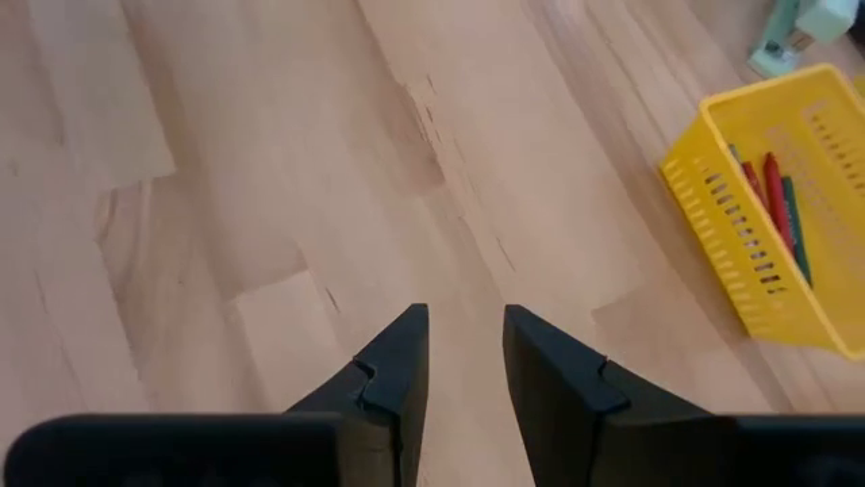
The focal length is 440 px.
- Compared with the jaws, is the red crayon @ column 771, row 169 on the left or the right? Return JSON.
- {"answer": "right"}
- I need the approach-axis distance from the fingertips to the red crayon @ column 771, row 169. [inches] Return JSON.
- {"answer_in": 8}
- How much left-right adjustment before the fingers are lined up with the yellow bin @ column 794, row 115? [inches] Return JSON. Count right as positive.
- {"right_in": 9}
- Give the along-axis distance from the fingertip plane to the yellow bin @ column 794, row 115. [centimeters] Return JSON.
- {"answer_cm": 21}
